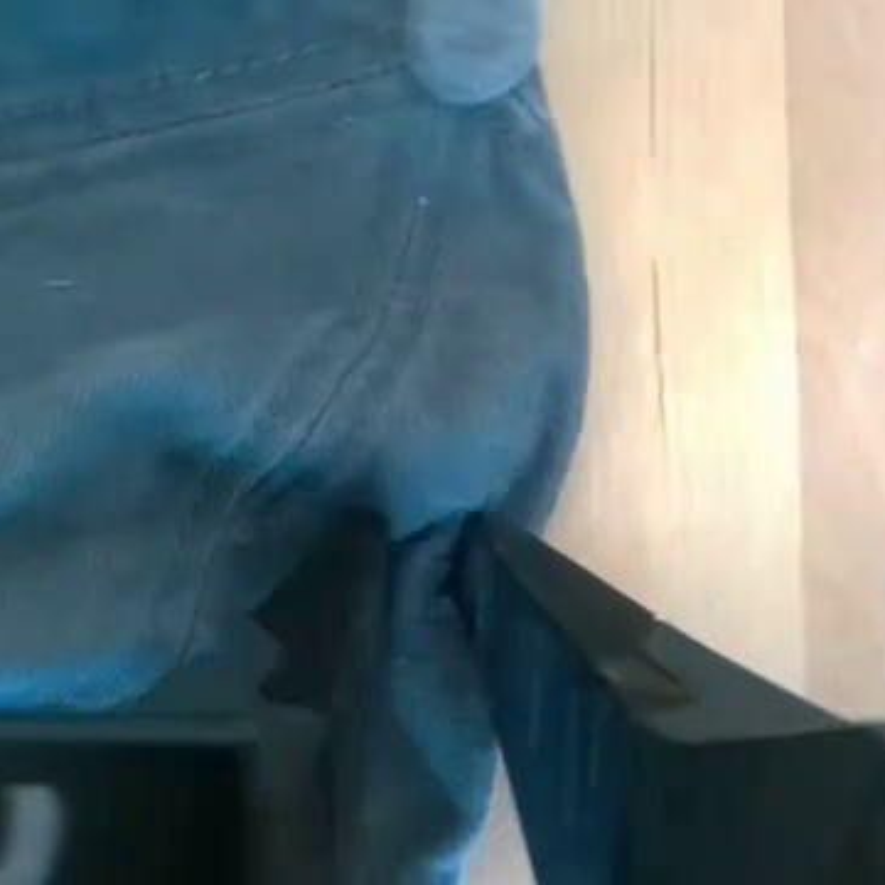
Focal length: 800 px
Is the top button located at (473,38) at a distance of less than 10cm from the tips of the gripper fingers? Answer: Yes
